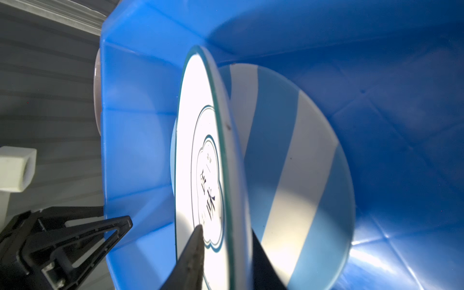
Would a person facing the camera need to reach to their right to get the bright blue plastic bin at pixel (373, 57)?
no
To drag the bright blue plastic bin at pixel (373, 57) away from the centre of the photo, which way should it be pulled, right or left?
right
